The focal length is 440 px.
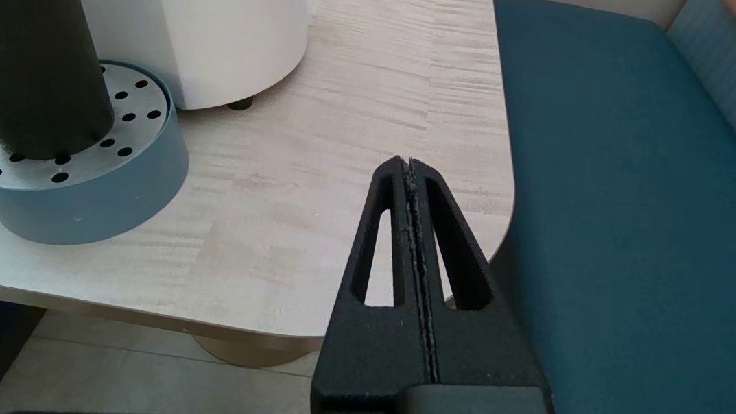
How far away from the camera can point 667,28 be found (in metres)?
1.147

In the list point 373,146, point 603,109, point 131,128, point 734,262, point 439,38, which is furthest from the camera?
point 603,109

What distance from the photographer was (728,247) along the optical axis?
0.655 meters

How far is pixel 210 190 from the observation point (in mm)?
292

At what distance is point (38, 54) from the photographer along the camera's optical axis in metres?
0.208

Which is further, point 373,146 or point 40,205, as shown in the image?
point 373,146

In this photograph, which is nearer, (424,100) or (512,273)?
(424,100)

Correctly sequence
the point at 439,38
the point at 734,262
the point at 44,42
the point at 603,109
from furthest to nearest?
the point at 603,109 > the point at 734,262 > the point at 439,38 > the point at 44,42

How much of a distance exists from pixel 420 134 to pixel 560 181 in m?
0.468

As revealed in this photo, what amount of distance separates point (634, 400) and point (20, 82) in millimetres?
627

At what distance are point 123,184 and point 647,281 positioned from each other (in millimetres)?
644

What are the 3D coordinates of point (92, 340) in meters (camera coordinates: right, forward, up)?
(-0.606, 0.964, -0.293)

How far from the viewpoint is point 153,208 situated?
10.80 inches

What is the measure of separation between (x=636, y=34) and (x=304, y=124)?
40.62 inches

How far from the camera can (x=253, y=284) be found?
0.248 m

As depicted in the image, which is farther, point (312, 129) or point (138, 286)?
point (312, 129)

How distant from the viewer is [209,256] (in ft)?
0.851

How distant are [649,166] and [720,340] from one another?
1.020 feet

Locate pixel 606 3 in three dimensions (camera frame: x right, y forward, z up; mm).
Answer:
(641, 1156, 548)

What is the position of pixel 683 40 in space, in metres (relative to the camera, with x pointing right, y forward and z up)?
(0.755, 1.033, 0.398)

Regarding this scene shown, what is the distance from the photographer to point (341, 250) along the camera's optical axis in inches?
10.59

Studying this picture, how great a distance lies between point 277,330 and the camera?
23.1 centimetres

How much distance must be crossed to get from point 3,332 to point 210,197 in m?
0.924
